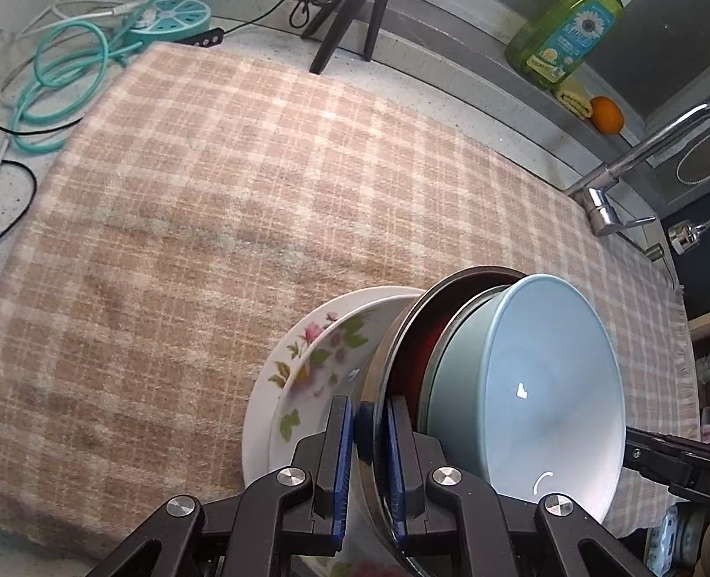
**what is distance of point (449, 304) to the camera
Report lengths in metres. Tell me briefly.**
Point (449, 304) is at a depth of 0.127 m.

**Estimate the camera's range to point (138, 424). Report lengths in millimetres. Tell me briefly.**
From where the picture was taken, point (138, 424) is about 170 mm away.

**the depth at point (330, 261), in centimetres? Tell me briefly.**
Looking through the camera, point (330, 261) is about 25.3 cm away.

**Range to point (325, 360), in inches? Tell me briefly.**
Along the camera's viewing axis, point (325, 360) is 6.9 in out.

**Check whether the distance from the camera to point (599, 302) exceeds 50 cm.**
no

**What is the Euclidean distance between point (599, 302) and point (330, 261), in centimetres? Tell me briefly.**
Taking depth into account, point (599, 302) and point (330, 261) are 33.8 cm apart.

